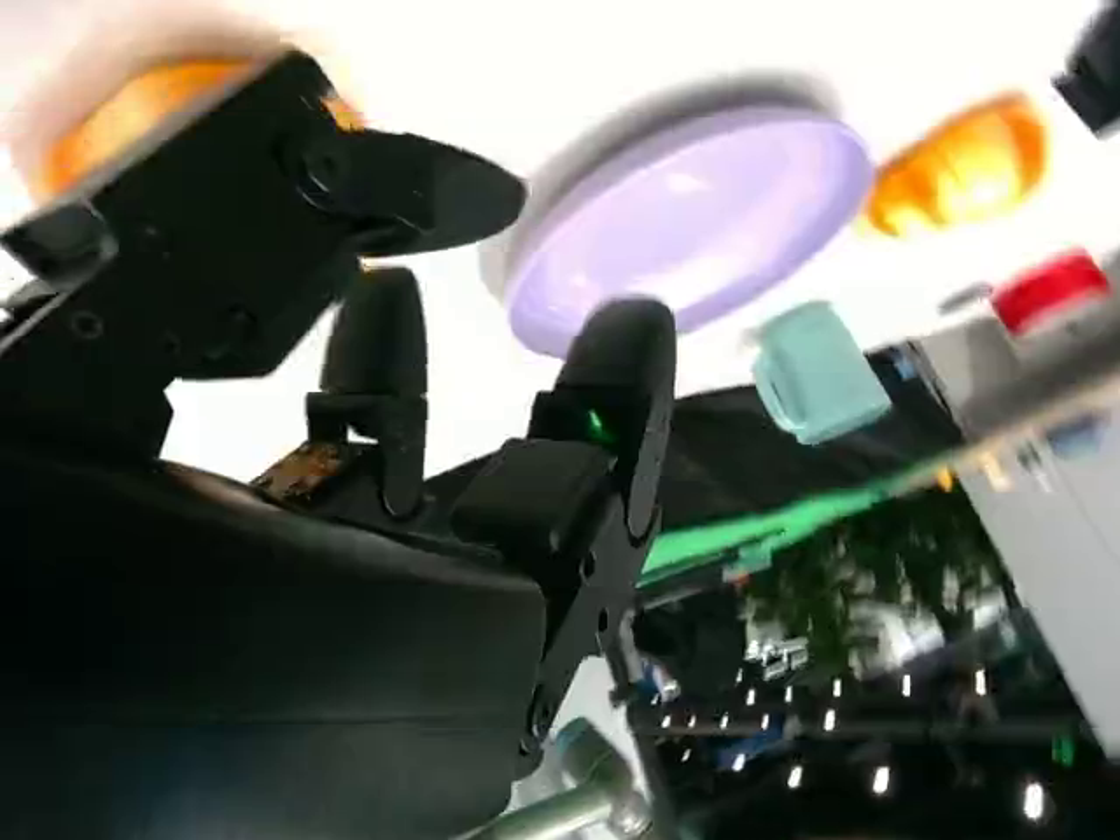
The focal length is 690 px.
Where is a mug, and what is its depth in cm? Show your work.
Location: (818, 385)
Endpoints: (764, 405), (858, 348)
Span in the image = √((858 − 764)² + (405 − 348)²) = 110 px
Physical span ≈ 8.5 cm
Depth = focal length × physical span / span in the image = 690 × 8.5 / 110 = 53.3 cm
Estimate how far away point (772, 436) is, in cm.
110.5
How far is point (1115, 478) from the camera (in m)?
1.880
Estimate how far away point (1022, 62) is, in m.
0.328
